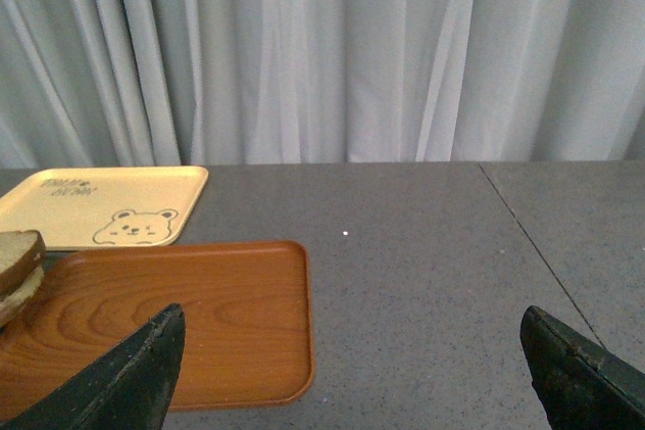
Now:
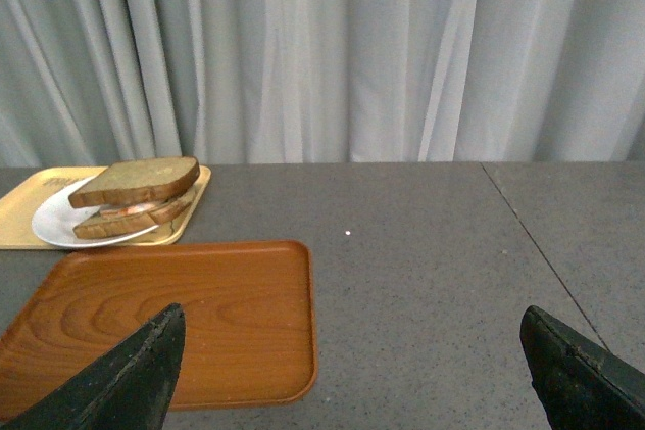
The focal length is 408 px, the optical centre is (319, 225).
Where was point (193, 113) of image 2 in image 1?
[190, 114]
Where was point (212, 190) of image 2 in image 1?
[209, 191]
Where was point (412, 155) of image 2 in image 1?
[410, 155]
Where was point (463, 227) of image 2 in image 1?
[461, 227]
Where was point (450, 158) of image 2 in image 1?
[448, 158]
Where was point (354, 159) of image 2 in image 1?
[352, 160]
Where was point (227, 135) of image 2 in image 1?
[224, 135]
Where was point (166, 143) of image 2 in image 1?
[164, 144]
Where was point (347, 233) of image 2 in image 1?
[344, 233]
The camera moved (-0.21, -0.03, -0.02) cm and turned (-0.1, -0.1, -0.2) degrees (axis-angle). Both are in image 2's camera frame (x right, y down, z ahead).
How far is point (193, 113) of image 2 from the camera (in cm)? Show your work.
Match in image 1: (190, 114)
Lens distortion: small
With the camera's turn undone = (190, 114) rotated by (0.1, 0.1, 0.2) degrees = (191, 113)
Parallax in x = 191 - 193 = -2 px, too small to triangulate
Depth by eye ≈ 69.7 cm
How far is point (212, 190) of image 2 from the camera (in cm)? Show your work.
Match in image 1: (209, 191)
Lens distortion: small
With the camera's turn undone = (209, 191) rotated by (0.1, 0.1, 0.2) degrees = (210, 190)
Parallax in x = 210 - 212 = -2 px, too small to triangulate
Depth by eye ≈ 65.6 cm
